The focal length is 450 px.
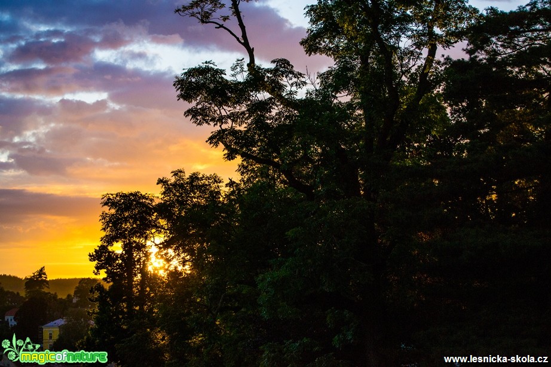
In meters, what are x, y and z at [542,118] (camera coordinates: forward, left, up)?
(12.40, -7.27, 1.77)

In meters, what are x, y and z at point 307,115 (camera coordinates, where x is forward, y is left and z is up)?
(16.08, -1.13, 2.40)

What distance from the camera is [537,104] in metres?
14.2

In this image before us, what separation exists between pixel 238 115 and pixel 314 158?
169 inches

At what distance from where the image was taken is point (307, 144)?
1556 cm

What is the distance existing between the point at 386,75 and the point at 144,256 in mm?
22454

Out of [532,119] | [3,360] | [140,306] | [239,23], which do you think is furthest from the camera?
[3,360]

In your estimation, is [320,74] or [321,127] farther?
[320,74]

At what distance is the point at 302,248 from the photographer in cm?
1460

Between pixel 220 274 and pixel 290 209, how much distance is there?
14.6 ft

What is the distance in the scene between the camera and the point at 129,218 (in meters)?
32.6

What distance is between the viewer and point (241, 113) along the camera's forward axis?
61.2ft

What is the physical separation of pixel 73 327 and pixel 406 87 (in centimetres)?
5917

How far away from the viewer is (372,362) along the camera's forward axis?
15.3m

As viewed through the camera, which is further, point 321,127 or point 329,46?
point 329,46

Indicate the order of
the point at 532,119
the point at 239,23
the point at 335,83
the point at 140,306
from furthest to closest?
the point at 140,306
the point at 239,23
the point at 335,83
the point at 532,119

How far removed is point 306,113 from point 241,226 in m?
5.58

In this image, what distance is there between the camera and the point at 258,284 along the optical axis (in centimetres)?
1673

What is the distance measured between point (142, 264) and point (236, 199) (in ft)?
53.9

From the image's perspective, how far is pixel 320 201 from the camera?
16203 millimetres

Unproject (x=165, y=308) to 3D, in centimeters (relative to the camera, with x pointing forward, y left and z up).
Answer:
(2223, 536, -609)

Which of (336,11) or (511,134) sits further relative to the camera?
(336,11)

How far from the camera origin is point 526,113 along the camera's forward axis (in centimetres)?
1516
